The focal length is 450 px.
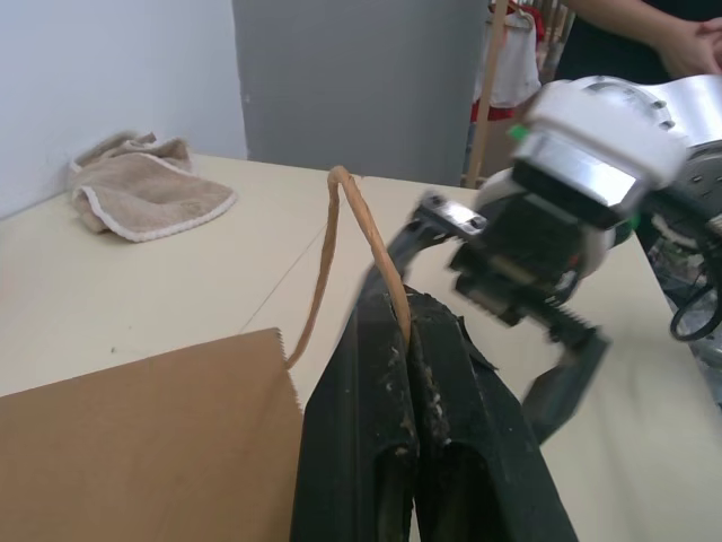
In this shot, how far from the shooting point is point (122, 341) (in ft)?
1.204

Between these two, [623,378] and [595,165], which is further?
[623,378]

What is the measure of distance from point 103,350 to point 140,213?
23.1 centimetres

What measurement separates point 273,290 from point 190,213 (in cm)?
20.0

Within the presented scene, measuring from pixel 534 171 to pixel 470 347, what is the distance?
8.6 centimetres

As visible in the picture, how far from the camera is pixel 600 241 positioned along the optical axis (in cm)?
16.0

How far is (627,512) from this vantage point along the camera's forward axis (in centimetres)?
25.5

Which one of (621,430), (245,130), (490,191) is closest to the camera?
(490,191)

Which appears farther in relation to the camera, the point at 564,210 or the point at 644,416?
the point at 644,416

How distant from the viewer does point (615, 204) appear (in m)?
0.129

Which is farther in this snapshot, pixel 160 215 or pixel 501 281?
pixel 160 215

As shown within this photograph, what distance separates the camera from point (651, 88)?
0.687 ft

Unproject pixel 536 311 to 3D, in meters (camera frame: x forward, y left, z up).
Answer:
(0.178, -0.070, -0.015)

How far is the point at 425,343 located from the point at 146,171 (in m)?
0.622

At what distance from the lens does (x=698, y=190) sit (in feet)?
0.695

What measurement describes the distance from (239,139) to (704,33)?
33.35 inches

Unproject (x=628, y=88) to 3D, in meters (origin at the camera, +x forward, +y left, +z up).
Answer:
(0.200, -0.121, 0.084)

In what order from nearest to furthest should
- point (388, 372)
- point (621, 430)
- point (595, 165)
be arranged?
point (388, 372) → point (595, 165) → point (621, 430)

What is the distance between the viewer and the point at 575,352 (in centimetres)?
16.9

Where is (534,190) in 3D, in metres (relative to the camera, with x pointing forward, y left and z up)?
(0.147, -0.057, 0.028)

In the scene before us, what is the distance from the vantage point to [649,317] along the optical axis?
402 mm

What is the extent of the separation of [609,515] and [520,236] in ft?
0.643

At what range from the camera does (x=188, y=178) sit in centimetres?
61.8
